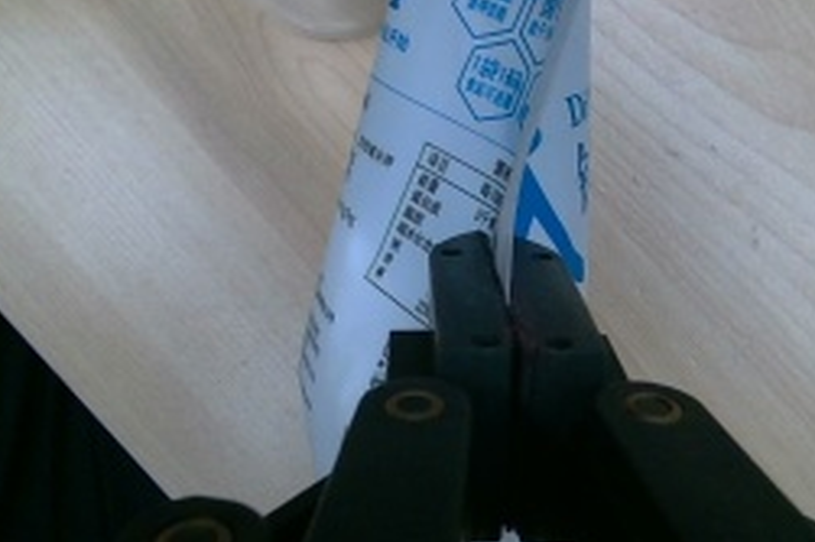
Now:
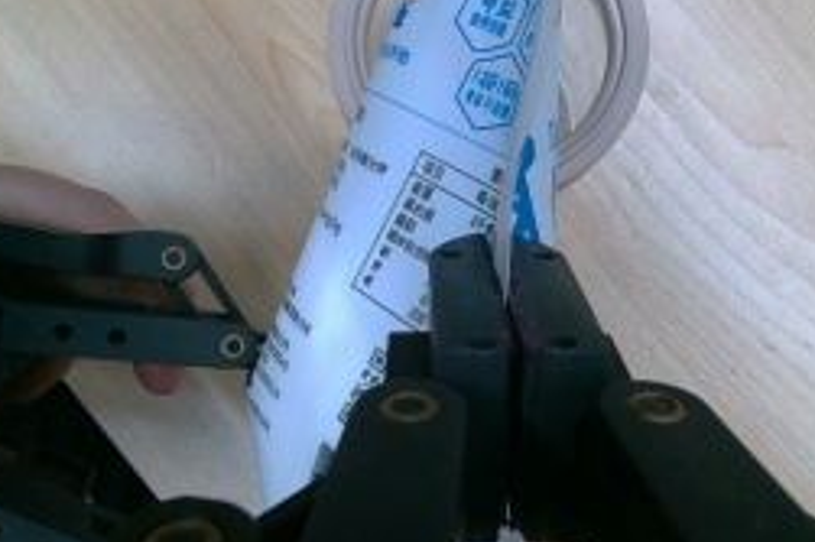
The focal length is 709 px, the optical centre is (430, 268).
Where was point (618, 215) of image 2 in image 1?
hidden
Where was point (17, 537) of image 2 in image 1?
moved
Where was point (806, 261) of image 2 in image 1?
[710, 58]
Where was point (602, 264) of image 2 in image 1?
hidden
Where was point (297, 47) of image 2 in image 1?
out of view
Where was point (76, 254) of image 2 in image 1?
moved
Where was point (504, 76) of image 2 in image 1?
moved
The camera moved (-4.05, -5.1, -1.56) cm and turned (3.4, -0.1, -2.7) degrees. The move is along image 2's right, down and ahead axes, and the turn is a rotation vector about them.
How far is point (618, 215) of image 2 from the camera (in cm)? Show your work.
Same point in image 1: hidden, so can't triangulate
Depth by eye: about 26.5 cm
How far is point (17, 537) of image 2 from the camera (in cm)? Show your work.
Same point in image 1: it moved, so can't triangulate
Depth by eye: about 12.5 cm
